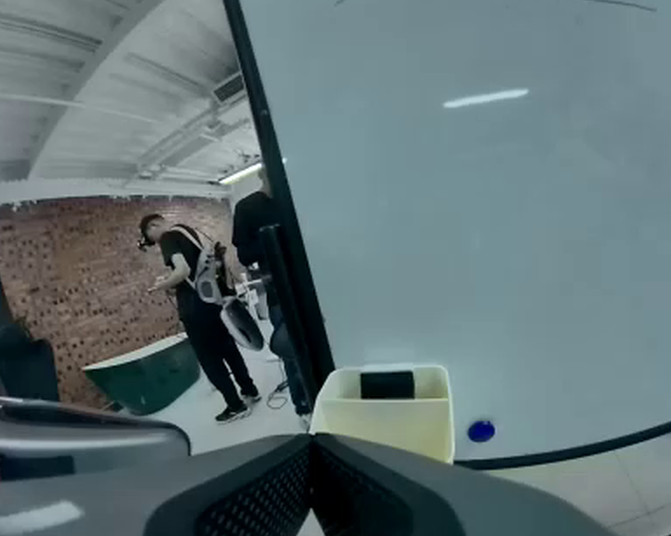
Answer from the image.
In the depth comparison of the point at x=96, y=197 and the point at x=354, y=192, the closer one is the point at x=354, y=192.
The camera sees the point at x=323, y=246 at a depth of twenty-six centimetres.
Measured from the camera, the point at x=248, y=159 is three hundred fourteen centimetres away.
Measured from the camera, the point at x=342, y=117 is twenty-two centimetres away.
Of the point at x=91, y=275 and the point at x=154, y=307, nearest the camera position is the point at x=91, y=275.
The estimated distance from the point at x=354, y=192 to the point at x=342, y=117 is seven centimetres.
